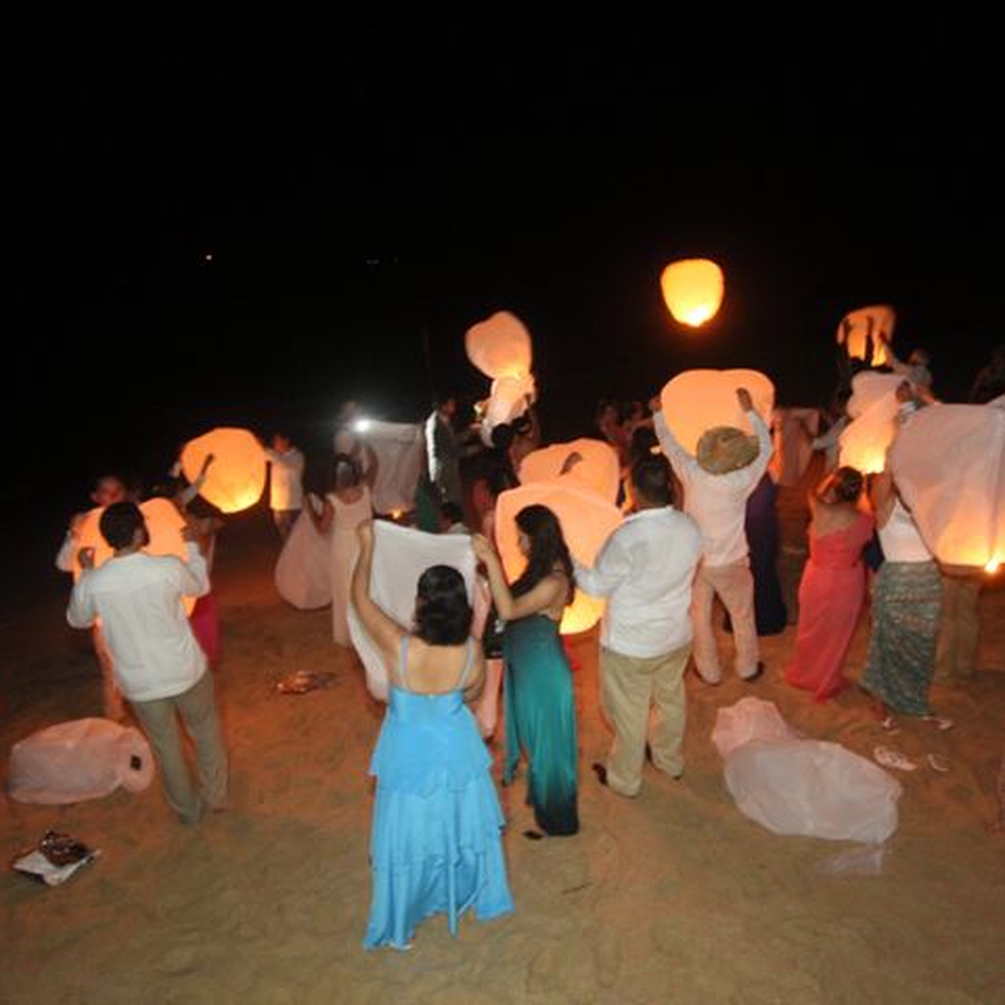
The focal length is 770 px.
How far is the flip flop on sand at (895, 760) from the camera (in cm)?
451.6
